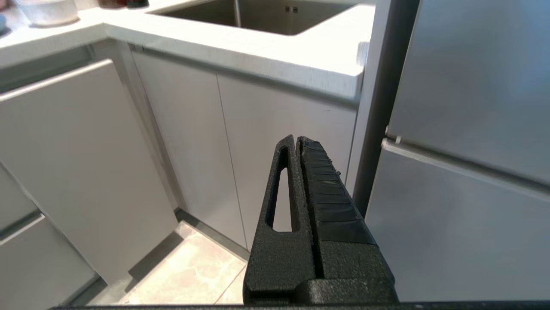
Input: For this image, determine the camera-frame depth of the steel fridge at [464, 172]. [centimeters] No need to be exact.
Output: About 37 cm from the camera.
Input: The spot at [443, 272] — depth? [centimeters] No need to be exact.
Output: 49 cm or so.
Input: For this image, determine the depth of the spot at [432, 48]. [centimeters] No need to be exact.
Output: I'd say 31 cm.
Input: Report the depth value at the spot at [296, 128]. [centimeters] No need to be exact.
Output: Looks like 56 cm.
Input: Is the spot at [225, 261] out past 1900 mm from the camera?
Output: no
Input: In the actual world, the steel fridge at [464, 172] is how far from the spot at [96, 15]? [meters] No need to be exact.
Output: About 0.92 m, straight-line.
